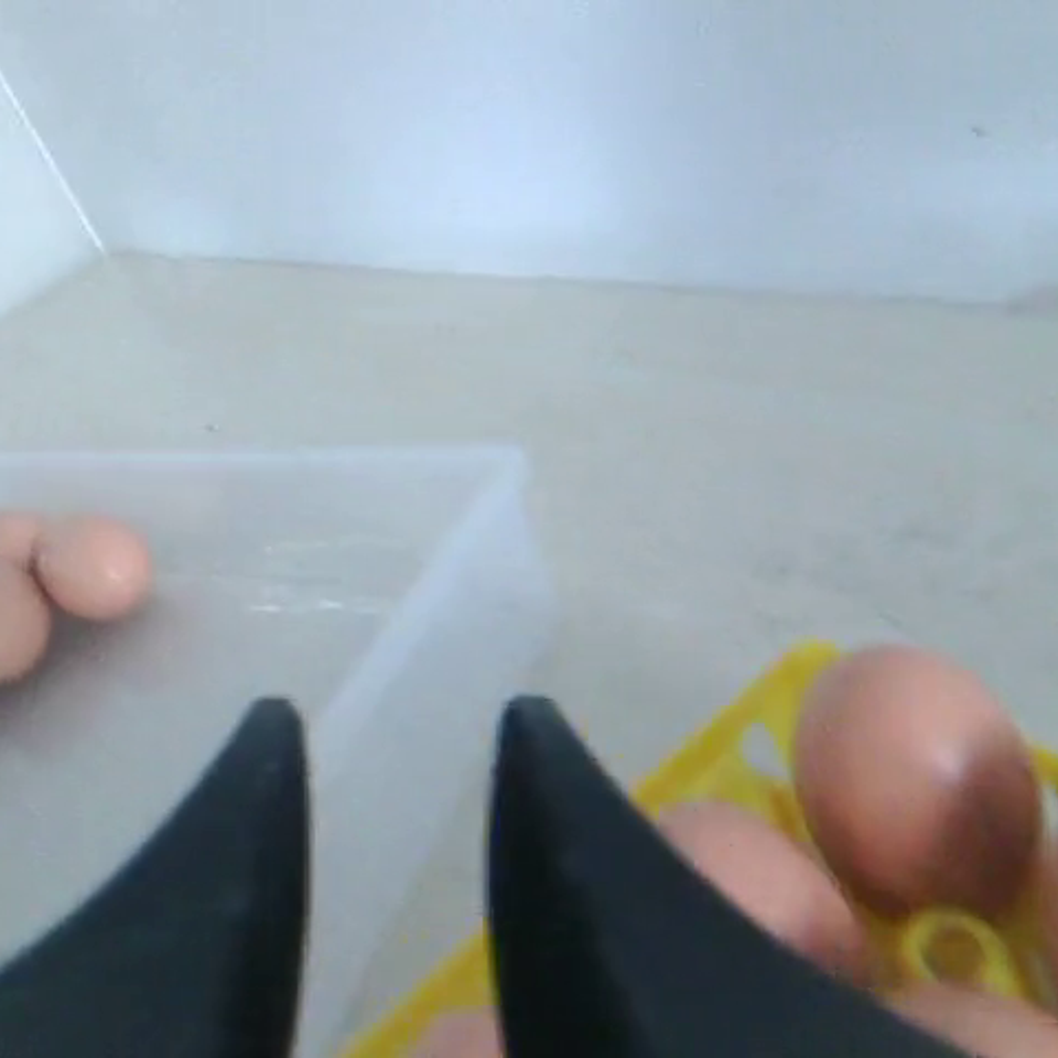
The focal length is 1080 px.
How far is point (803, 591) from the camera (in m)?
0.32
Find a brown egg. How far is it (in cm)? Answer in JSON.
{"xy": [913, 770], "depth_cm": 18.5}
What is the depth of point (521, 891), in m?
0.10
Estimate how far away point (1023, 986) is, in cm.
16.9
